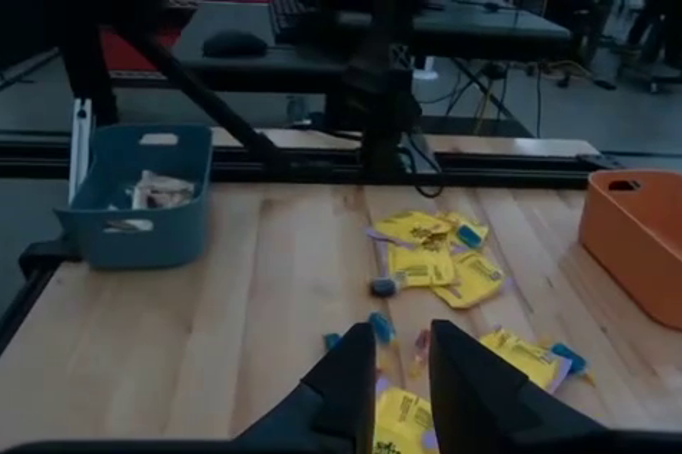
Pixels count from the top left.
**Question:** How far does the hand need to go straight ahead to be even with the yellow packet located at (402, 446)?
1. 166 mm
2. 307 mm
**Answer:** 1

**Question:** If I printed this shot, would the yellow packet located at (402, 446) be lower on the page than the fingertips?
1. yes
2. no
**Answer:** 1

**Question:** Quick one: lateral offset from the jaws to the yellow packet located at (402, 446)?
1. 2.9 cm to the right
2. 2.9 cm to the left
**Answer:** 1

